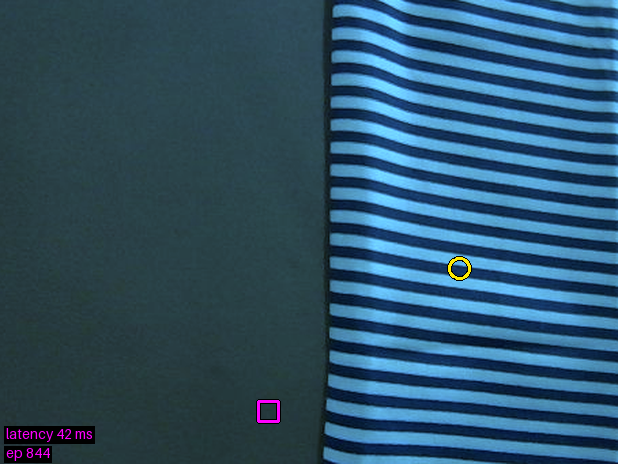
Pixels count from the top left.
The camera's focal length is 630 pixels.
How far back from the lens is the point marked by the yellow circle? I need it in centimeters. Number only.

17.6

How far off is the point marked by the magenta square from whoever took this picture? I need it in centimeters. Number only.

17.1

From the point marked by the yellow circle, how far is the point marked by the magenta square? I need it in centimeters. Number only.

6.5

